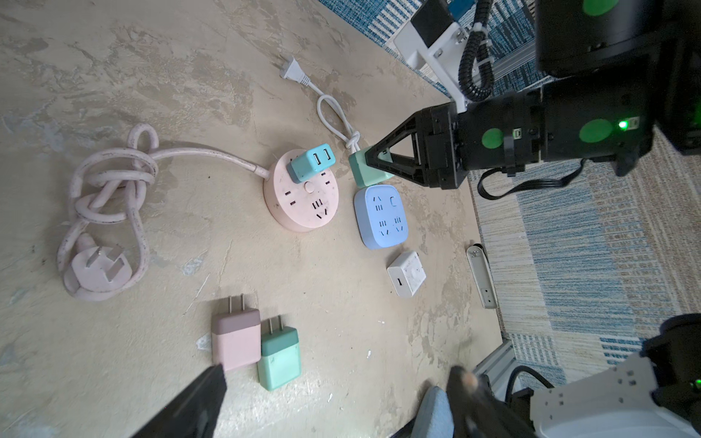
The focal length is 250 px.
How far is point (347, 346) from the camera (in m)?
0.338
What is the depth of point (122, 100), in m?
0.237
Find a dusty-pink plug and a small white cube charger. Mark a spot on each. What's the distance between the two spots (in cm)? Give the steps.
Dusty-pink plug: pixel (234, 341), depth ≈ 22.9 cm
Small white cube charger: pixel (405, 273), depth ≈ 40.7 cm
Gap across the image ≈ 21.0 cm
Depth gap = 40.7 − 22.9 = 17.8 cm
Total distance = √(gap across the image² + depth gap²) = √(21.0² + 17.8²) = 27.5 cm
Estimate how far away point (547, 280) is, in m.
0.641
